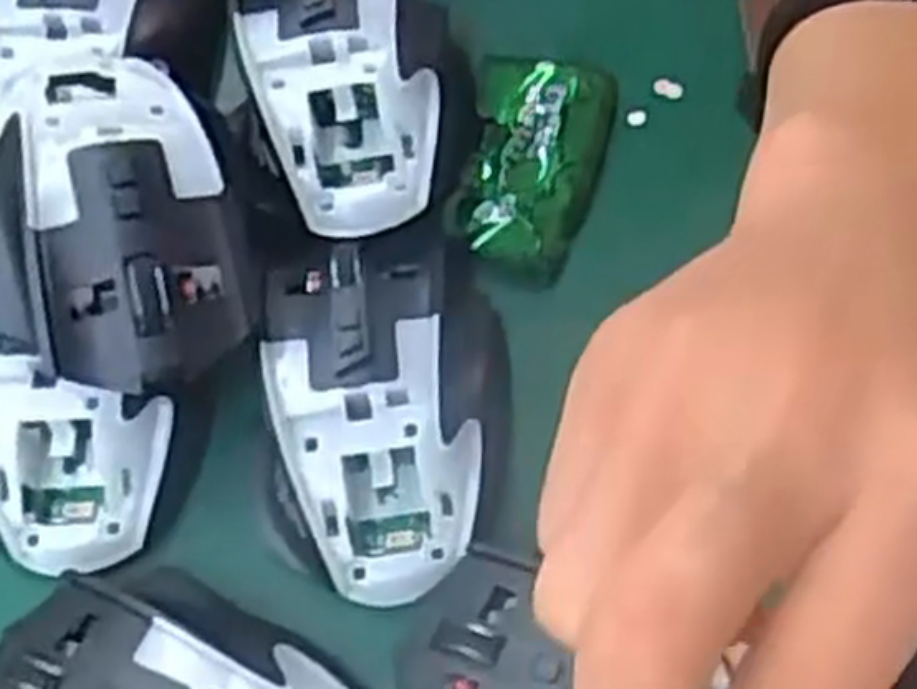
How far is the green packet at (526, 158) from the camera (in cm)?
43.5
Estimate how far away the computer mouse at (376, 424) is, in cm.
38.6
